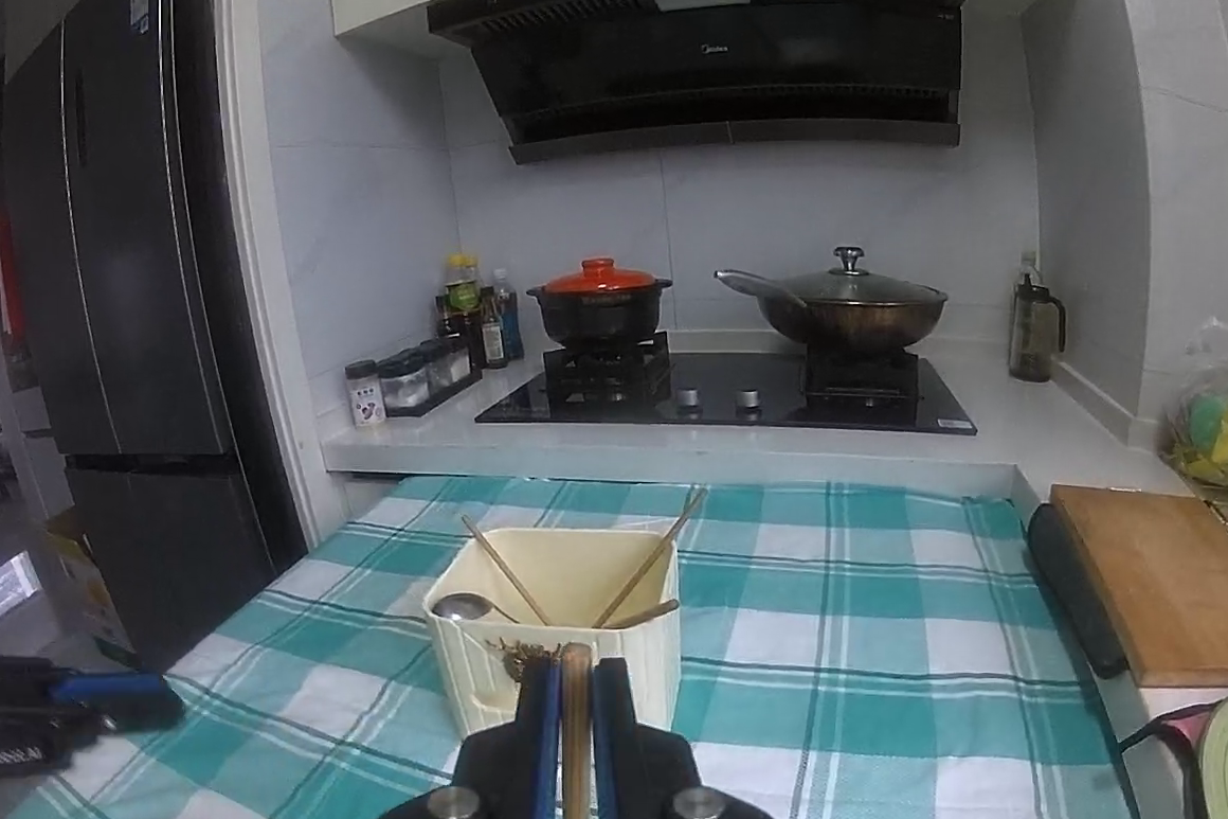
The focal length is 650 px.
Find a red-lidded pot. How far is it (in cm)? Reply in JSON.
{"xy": [596, 306], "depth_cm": 100.4}
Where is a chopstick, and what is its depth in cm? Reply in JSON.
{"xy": [479, 536], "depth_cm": 49.8}
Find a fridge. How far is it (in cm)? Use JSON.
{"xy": [185, 536], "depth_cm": 117.9}
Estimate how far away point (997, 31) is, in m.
0.798
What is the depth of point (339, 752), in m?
0.460
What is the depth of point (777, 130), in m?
1.003
